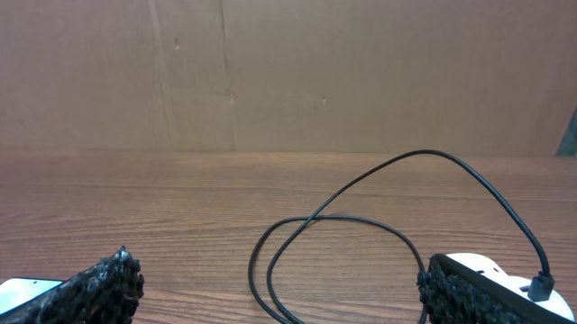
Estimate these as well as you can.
(1) Robot, how far up or down in your own frame do you need to shift to line up with the phone?
Solution: Down: 18.5 cm.
